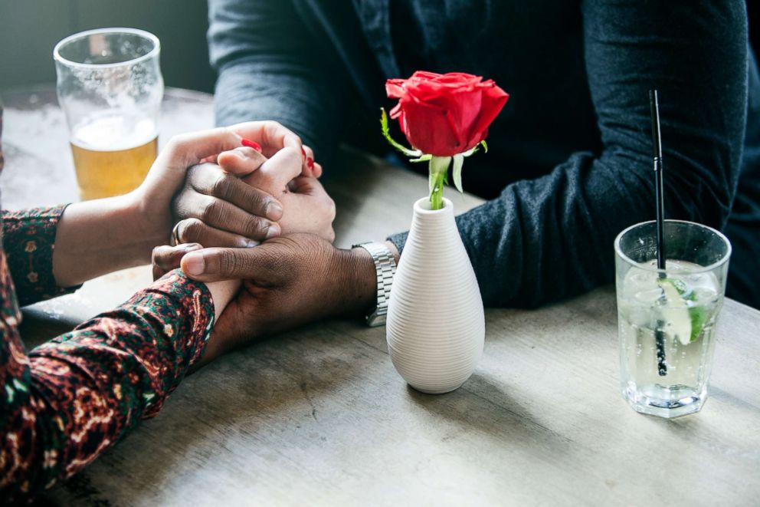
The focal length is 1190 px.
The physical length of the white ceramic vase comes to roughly 4.8 inches.
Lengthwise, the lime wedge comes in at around 1.7 inches.
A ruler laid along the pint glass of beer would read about 5.5 inches.
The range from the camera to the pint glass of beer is 40.4 inches.
